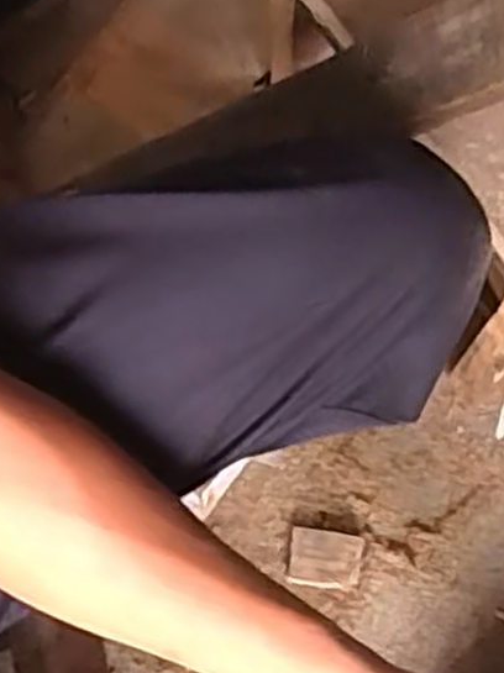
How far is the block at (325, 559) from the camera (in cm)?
70.8
